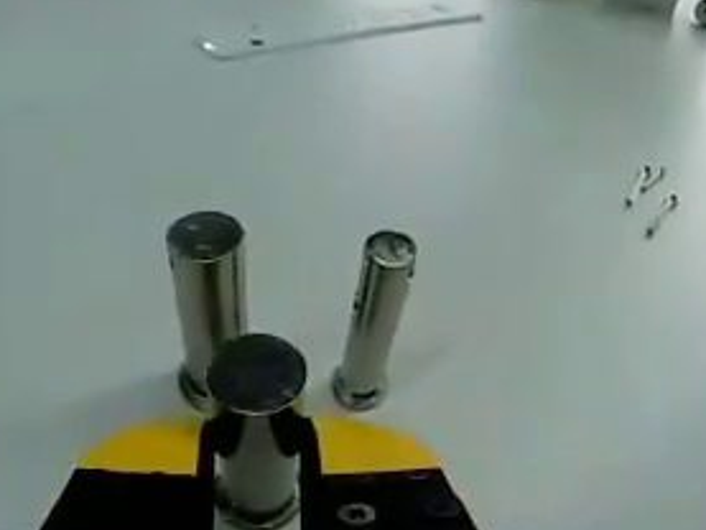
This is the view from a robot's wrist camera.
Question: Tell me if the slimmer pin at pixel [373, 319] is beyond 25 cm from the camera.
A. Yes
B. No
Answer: B

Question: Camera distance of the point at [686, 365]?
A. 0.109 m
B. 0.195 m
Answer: B

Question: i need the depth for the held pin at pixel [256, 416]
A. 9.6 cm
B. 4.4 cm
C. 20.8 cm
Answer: A

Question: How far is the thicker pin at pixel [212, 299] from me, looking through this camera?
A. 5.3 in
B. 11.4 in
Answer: A

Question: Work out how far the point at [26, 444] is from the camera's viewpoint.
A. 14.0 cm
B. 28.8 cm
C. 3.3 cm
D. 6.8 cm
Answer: A

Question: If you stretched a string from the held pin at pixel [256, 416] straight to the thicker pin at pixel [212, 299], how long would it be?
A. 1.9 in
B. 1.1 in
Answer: A

